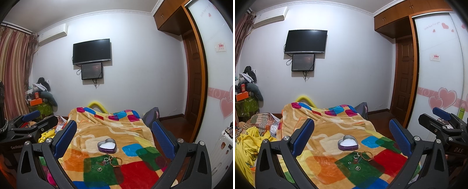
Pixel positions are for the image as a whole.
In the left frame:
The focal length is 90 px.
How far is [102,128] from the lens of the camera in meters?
0.602

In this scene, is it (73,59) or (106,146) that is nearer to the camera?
(106,146)

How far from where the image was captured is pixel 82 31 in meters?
1.449

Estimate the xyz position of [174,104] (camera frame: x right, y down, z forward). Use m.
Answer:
(1.406, 0.182, 1.719)

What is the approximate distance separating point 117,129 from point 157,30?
209.4 cm

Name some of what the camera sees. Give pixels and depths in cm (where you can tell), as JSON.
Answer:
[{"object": "bracelet", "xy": [116, 161]}, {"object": "yellow rail", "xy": [99, 104], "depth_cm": 169.5}, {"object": "blanket", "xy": [110, 171], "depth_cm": 26.3}]

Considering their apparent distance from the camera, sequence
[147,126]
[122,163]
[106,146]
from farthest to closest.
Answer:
[147,126] > [106,146] > [122,163]

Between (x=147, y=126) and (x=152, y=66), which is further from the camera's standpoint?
(x=152, y=66)

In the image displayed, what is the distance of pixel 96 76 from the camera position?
1.553 meters

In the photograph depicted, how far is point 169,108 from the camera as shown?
5.705 ft

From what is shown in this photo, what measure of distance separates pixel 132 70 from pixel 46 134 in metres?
1.606

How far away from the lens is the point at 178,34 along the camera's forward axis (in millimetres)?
1331

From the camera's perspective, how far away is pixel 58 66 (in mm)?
1589

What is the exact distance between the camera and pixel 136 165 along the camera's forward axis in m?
0.281

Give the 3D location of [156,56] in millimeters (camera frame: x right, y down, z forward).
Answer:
(846, -797, 1534)

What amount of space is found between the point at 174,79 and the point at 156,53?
2.241 ft

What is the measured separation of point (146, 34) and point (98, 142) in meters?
1.989

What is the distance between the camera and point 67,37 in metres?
1.467
